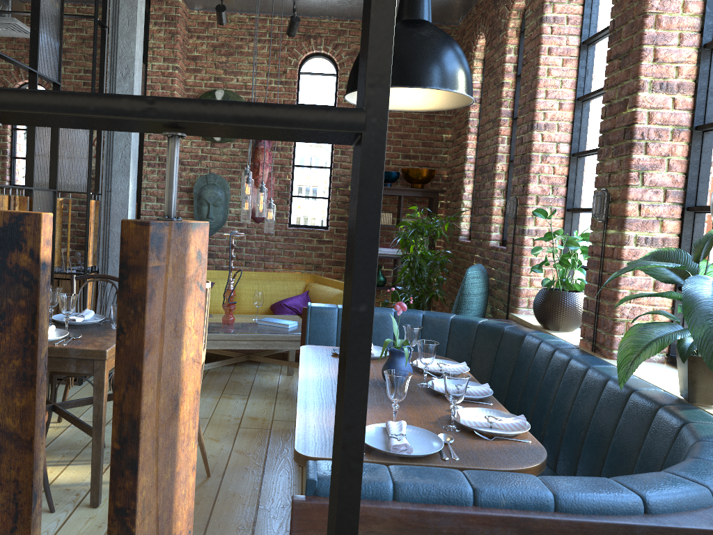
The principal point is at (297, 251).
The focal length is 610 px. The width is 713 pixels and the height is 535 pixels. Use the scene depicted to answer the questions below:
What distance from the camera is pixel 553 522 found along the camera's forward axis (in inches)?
49.6

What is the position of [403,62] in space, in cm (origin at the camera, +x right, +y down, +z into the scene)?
(39, -70, 227)

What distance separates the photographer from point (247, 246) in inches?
246

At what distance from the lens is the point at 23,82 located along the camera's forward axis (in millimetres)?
6218

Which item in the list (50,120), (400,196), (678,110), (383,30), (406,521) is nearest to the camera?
(383,30)

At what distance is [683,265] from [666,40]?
3.64 feet

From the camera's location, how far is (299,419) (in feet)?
7.02

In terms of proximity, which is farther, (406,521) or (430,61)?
(430,61)

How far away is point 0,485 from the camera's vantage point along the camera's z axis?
0.97ft

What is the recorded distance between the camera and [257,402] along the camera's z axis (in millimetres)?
4411

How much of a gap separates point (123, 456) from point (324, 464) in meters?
1.18

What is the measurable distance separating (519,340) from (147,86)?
164 inches

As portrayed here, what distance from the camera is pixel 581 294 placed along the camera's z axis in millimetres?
3333

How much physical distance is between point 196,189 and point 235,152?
0.54 metres

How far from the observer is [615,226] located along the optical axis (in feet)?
8.92

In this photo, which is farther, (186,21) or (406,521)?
(186,21)

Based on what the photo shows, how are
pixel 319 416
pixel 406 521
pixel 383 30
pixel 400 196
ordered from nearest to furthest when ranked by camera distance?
pixel 383 30
pixel 406 521
pixel 319 416
pixel 400 196

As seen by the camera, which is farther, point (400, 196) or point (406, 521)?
point (400, 196)

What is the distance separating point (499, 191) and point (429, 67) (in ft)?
8.32

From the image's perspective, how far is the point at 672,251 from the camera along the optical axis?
7.46 feet

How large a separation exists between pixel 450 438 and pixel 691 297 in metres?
0.86

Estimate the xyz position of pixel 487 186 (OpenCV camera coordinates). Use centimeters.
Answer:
(145, -50, 472)

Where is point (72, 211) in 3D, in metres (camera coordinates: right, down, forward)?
(-2.30, -0.41, 6.25)
